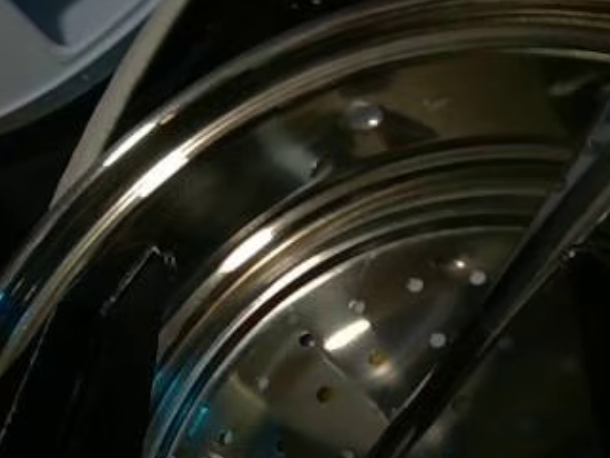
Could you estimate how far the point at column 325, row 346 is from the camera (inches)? About 6.9 in from the camera.
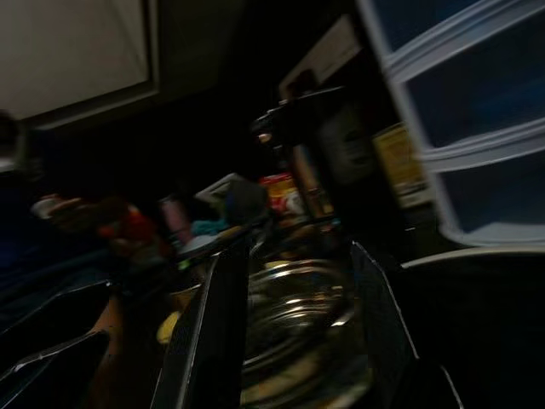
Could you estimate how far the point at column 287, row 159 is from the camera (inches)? About 25.0 in from the camera.
